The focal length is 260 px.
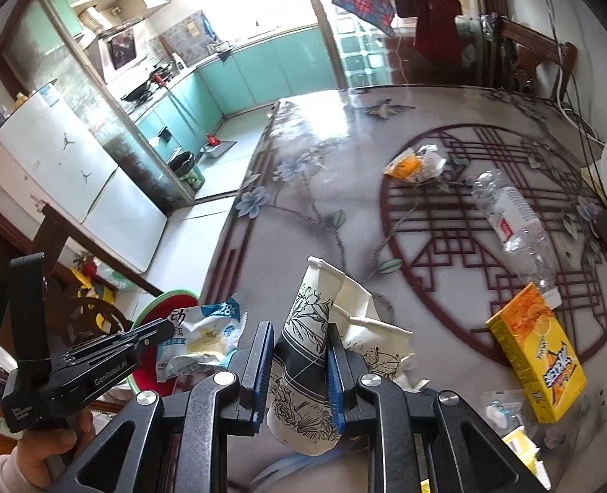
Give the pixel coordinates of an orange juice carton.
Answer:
[539,353]

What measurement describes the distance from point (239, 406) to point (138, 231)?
1825 mm

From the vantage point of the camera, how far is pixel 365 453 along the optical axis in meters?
0.174

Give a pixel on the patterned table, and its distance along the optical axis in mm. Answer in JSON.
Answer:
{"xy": [335, 156], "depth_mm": 411}

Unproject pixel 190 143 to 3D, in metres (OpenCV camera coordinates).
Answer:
(-0.981, -0.928, 2.009)

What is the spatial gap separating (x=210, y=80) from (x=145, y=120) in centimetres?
102.3

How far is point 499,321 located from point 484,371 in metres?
0.051

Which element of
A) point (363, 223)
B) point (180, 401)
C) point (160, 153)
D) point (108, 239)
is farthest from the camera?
point (160, 153)

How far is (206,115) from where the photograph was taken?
2264 mm

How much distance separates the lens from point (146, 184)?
1655 millimetres

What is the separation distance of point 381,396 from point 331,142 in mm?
441

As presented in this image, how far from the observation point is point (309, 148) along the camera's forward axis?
1.463 feet

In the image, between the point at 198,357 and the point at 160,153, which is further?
the point at 160,153

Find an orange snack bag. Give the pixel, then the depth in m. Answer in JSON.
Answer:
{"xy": [413, 167], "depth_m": 0.314}

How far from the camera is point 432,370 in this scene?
0.662 feet

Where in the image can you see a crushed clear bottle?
(516, 228)

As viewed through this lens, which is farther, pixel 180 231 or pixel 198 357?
pixel 180 231

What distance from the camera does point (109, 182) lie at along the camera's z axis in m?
1.261

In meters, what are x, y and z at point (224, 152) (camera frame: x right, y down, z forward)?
(-0.686, -0.844, 2.116)

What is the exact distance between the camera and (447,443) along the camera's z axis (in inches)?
1.75

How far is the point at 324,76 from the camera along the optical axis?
2134 millimetres
